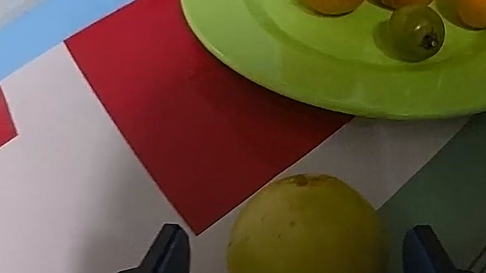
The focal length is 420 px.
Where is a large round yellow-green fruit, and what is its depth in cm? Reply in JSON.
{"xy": [306, 256], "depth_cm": 10.0}
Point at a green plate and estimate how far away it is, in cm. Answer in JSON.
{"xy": [242, 7], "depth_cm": 21.2}
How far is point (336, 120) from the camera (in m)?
0.181
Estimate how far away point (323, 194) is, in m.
0.108
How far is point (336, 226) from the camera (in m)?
0.103
